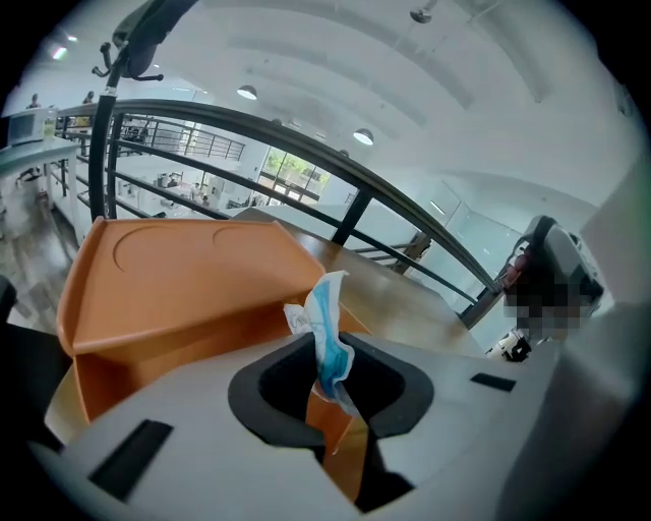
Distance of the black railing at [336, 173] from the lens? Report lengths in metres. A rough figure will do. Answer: About 0.45 m.
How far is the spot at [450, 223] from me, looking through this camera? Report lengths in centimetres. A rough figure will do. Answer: Estimated at 365 cm.
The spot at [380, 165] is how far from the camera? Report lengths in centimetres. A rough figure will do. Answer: The spot at [380, 165] sits about 464 cm away.
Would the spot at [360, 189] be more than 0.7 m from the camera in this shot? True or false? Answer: False
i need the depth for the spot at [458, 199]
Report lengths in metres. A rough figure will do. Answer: Somewhere near 3.27 m.
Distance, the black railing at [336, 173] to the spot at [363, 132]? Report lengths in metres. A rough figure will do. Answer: roughly 4.17 m
